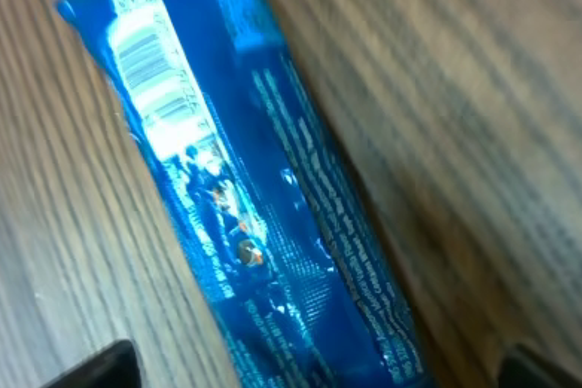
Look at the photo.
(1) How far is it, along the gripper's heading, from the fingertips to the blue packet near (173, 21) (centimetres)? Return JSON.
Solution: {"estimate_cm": 5.2}
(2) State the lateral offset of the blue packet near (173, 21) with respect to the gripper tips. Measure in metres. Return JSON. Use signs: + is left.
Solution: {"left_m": 0.035}
